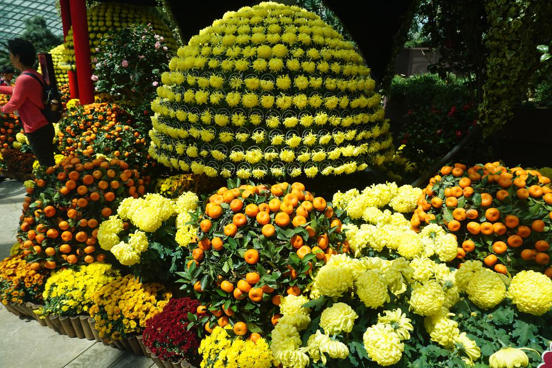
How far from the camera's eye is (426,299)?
1949 mm

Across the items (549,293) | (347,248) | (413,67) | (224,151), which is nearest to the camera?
(549,293)

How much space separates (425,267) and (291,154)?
172 centimetres

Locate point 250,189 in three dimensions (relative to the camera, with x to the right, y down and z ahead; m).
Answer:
(-0.21, 0.05, 2.79)

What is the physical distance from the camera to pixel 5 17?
33594mm

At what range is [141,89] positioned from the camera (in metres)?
5.98

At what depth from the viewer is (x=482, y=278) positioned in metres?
2.13

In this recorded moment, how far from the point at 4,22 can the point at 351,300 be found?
151 ft

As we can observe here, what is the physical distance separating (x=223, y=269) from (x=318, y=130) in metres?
1.91

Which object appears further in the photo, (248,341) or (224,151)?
(224,151)

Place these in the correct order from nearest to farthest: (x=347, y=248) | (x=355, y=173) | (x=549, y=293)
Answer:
(x=549, y=293) < (x=347, y=248) < (x=355, y=173)

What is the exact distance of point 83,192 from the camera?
3301 mm

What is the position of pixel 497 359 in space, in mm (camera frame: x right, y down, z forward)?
(1195, 948, 1829)

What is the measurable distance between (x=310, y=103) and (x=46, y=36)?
96.6 ft

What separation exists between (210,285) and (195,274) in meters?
0.14

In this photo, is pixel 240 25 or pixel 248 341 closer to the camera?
pixel 248 341

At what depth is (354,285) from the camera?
2135mm

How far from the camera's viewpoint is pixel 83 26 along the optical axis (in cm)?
654

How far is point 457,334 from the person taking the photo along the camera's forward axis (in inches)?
79.4

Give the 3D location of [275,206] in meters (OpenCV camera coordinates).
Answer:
(-0.01, 0.18, 2.63)

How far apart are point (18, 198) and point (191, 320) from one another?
554 cm

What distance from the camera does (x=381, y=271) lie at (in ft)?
6.94

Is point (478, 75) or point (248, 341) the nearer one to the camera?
point (248, 341)
